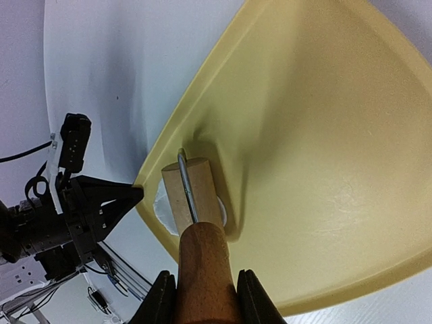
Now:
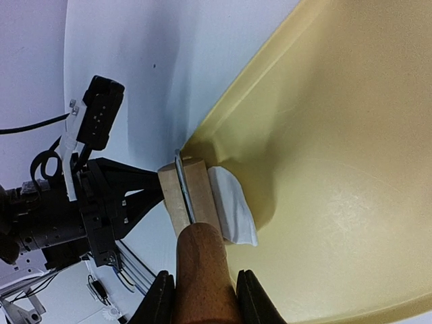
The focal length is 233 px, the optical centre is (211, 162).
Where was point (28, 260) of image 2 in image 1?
[29, 273]
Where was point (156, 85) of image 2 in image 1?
[120, 113]
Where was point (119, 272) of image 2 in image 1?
[114, 279]
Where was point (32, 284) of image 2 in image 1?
[35, 299]
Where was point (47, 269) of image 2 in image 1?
[47, 280]
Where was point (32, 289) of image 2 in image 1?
[35, 304]
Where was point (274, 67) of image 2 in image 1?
[199, 94]
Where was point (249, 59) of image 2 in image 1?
[182, 90]
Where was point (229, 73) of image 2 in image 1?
[169, 101]
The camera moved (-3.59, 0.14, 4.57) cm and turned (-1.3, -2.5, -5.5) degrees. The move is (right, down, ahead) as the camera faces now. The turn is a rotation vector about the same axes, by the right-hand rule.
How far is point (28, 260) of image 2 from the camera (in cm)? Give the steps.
Same point in image 1: (29, 273)
Lens distortion: too large to triangulate
Depth ~ 31.7 cm
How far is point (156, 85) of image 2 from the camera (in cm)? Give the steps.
Same point in image 1: (120, 113)
Lens distortion: too large to triangulate
Depth ~ 21.2 cm
